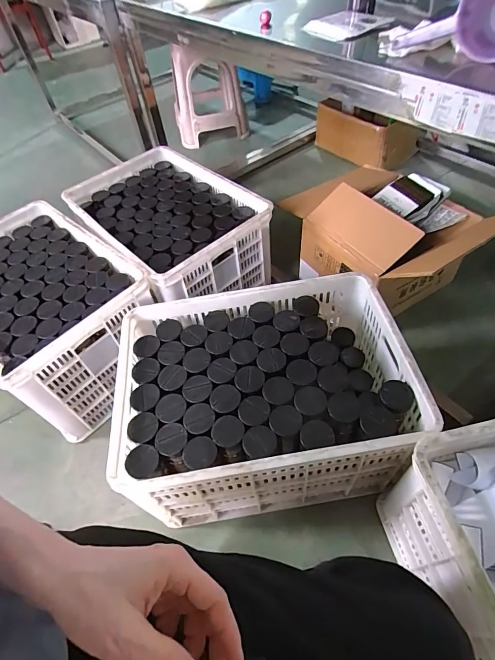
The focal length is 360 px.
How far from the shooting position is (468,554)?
0.508 metres

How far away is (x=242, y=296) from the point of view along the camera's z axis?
34.46 inches

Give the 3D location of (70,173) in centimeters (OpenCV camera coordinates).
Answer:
(-93.3, -82.4, 192.1)

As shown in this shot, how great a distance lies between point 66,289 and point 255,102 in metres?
1.756

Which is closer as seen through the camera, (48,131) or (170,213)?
(170,213)

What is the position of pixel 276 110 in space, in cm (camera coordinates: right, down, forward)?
(16.2, -121.0, 200.9)

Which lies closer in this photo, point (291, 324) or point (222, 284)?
point (291, 324)

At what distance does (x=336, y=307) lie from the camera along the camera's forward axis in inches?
36.85

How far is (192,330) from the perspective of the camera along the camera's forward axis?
0.868 meters

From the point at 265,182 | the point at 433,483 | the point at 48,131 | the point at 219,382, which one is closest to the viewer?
the point at 433,483

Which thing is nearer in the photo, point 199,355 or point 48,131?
point 199,355

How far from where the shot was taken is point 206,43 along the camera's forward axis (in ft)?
2.908

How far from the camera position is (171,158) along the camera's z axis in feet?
4.242

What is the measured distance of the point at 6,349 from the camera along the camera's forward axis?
0.875 metres

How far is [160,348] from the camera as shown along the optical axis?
831 mm

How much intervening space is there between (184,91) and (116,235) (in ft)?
3.866

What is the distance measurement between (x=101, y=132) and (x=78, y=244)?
168.2 centimetres

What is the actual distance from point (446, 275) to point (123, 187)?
110.1 centimetres

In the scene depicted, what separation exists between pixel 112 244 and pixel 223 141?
1.222 m

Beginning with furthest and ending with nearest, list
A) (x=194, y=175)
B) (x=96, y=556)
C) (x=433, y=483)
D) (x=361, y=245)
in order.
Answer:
(x=194, y=175)
(x=361, y=245)
(x=433, y=483)
(x=96, y=556)

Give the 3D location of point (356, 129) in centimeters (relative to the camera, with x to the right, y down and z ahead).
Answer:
(46.6, -85.9, 156.0)

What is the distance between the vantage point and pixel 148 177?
1.289 m

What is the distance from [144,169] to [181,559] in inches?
51.92
